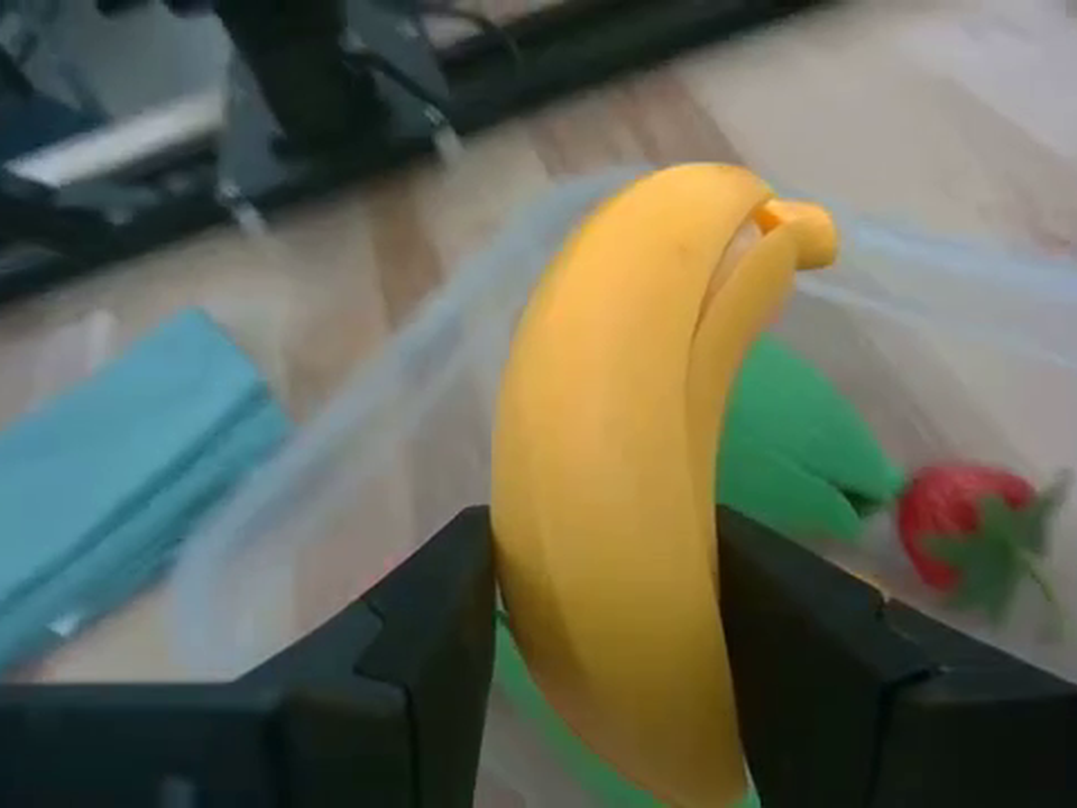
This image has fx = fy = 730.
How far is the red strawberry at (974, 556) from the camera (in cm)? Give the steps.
True span ≈ 3.4 cm
Edge pixels: (968, 606), (985, 466)
Span in pixels = √((985 − 968)² + (606 − 466)²) = 141 px
Depth = focal length × true span / span in pixels = 730 × 3.4 / 141 = 17.6 cm
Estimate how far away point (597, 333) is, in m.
0.091
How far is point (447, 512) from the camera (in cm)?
23.6
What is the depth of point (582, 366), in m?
0.089
